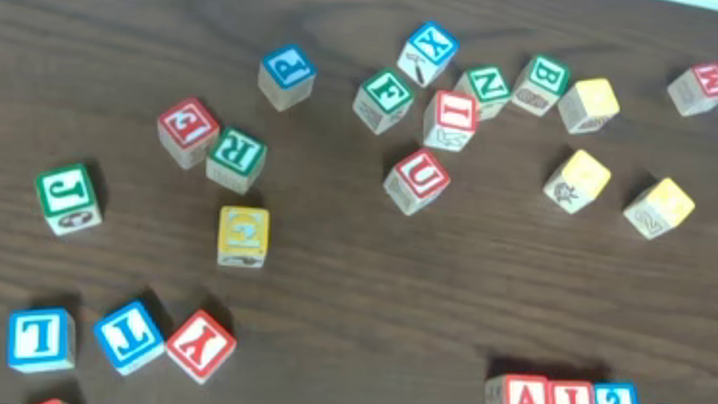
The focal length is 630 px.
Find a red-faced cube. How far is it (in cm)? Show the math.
Location: (199, 345)
Edges: (181, 367), (219, 326)
Apparent span = √((219 - 181)² + (367 - 326)²) = 56 px
Actual span ≈ 3.1 cm
Depth = focal length · actual span / apparent span = 630 · 3.1 / 56 = 34.9 cm
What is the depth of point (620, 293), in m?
0.457
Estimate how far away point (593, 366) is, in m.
0.433
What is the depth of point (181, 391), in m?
0.380
